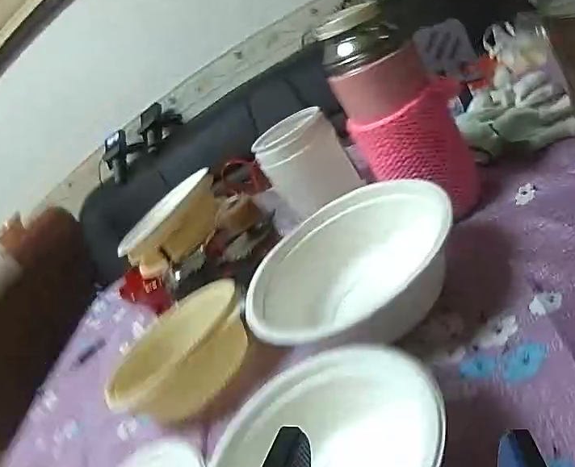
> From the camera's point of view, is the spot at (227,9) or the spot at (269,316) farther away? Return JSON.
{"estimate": "spot at (227,9)"}
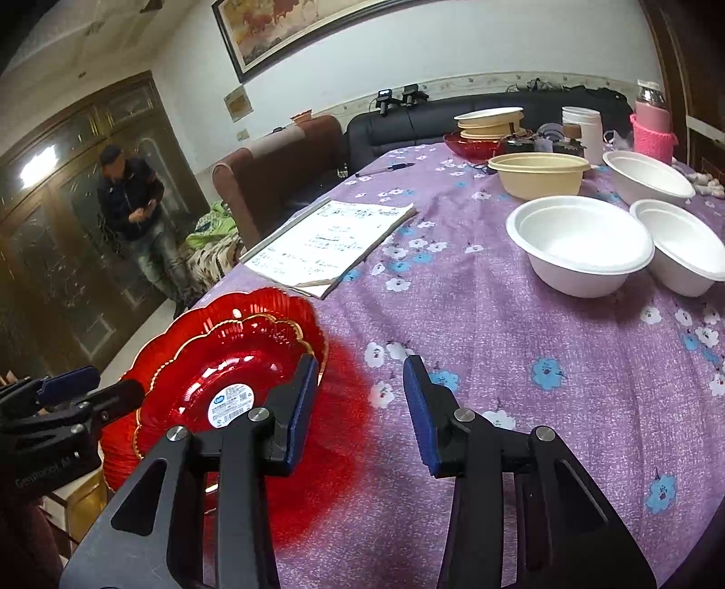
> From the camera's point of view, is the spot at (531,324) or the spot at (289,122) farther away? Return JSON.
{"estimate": "spot at (289,122)"}
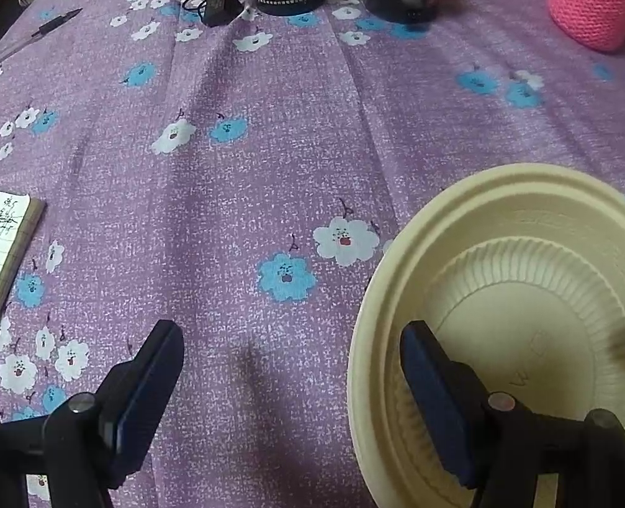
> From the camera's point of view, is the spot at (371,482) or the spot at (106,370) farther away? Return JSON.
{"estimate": "spot at (106,370)"}
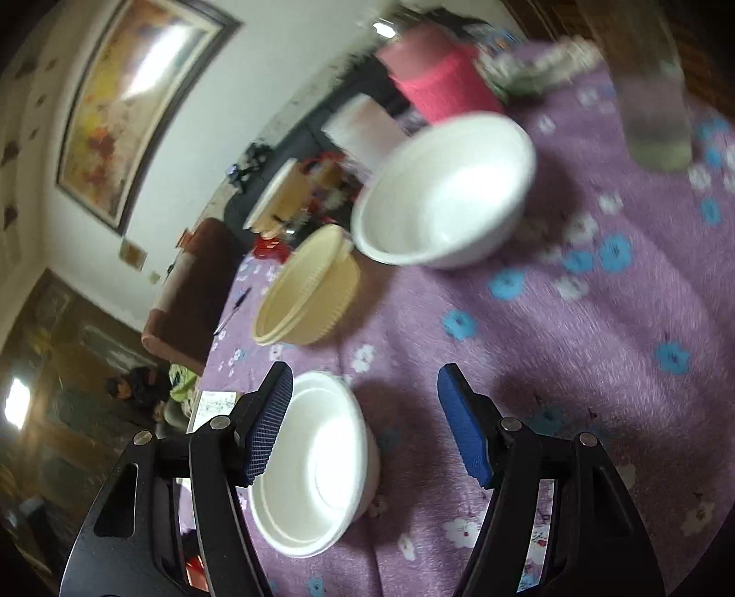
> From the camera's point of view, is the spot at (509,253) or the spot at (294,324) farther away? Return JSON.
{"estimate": "spot at (294,324)"}
